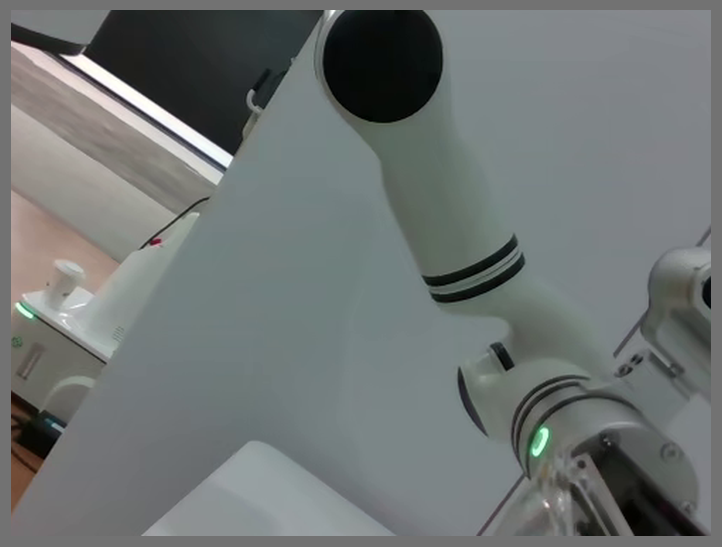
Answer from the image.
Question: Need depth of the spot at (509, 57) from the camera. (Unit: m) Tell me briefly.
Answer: Looks like 0.734 meters.

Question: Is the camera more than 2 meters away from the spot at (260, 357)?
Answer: No.

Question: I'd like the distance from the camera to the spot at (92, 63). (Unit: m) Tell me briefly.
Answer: Maybe 4.775 meters.

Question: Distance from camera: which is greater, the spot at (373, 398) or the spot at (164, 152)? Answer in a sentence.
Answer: That would be the spot at (164, 152).

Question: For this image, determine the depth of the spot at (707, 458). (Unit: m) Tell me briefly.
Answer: Roughly 0.728 meters from the viewpoint.

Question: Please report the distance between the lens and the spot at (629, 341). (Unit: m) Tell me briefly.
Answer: About 0.729 meters.

